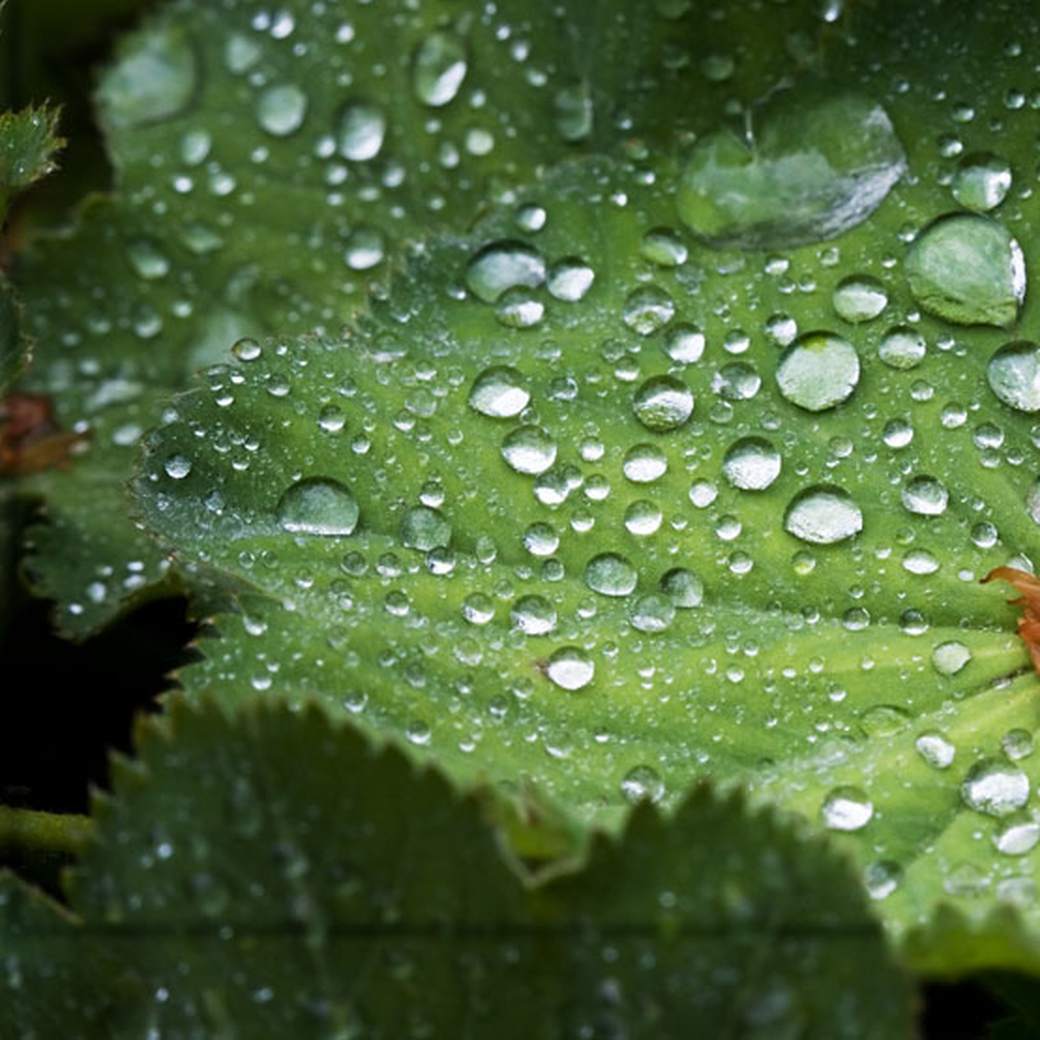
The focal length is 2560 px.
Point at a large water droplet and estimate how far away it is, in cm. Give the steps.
Location: (791, 173)
Endpoints: (679, 212), (896, 137)
Apparent size = sqrt((896 - 679)^2 + (212 - 137)^2) = 230 px
Actual size: about 1.2 cm
Depth = focal length * actual size / apparent size = 2560 * 1.2 / 230 = 13.4 cm
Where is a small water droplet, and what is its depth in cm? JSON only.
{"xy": [967, 270], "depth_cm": 12.5}
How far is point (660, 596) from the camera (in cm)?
11.9
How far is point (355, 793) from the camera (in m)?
0.101
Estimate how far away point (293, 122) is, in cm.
15.5
